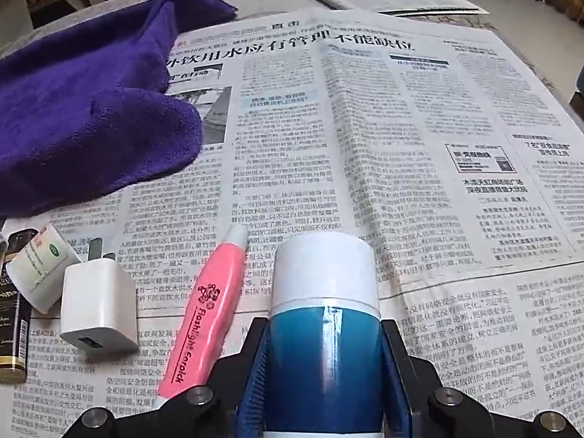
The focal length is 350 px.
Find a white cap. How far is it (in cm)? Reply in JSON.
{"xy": [318, 265], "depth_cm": 10.6}
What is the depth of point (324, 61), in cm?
22.5
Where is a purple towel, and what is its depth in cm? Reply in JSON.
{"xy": [72, 92], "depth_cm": 21.7}
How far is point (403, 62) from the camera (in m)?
0.236
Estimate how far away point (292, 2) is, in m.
0.314
